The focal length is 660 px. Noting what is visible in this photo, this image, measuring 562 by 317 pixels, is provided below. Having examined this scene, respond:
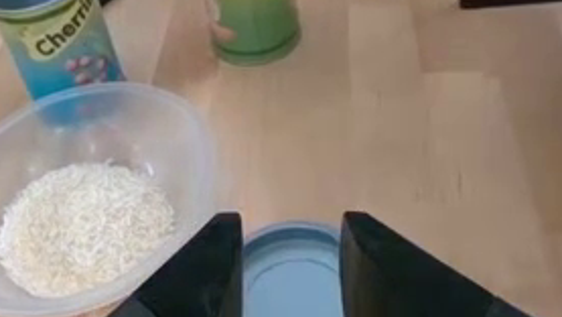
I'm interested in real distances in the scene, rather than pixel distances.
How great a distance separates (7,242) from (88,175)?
6.1 cm

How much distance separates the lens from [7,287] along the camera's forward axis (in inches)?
13.61

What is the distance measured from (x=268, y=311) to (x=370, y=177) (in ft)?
0.522

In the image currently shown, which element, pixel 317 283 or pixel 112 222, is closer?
pixel 317 283

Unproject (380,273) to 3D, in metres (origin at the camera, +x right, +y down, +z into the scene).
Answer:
(0.012, 0.014, 0.085)

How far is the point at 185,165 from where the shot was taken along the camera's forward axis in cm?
39.4

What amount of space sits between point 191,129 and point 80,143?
0.080m

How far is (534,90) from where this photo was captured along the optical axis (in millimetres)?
422

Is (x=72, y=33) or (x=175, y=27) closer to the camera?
(x=72, y=33)

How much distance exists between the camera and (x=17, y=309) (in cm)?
30.5

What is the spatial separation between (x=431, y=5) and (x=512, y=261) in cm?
22.5

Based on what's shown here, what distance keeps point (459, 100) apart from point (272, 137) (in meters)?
0.120

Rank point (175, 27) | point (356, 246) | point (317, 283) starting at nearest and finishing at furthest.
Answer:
1. point (356, 246)
2. point (317, 283)
3. point (175, 27)

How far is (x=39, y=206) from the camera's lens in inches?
15.04

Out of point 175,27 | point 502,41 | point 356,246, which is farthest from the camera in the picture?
point 175,27

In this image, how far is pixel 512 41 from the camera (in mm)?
457

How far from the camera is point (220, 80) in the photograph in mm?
462

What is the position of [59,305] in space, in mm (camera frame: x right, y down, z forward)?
(-110, 73, 321)

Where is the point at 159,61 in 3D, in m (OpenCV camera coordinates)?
(-0.092, -0.072, 0.484)

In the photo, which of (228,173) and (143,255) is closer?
(143,255)

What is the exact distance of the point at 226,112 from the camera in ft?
1.442

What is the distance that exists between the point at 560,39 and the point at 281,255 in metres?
0.292

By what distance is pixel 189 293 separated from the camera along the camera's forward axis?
0.075 metres
